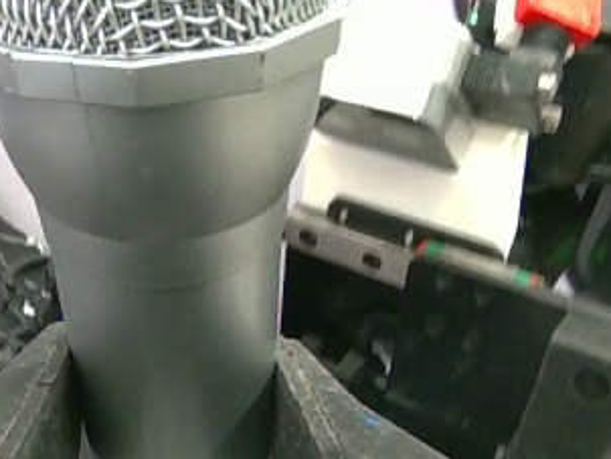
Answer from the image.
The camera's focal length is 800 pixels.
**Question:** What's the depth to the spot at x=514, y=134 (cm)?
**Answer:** 19.8 cm

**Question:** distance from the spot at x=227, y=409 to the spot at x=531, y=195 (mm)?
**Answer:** 181 mm

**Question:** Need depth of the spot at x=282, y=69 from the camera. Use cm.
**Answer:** 9.1 cm

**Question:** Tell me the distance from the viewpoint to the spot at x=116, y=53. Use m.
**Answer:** 0.084 m

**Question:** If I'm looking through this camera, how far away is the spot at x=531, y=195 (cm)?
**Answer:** 27.5 cm

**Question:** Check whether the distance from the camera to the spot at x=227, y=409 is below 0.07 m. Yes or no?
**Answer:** No

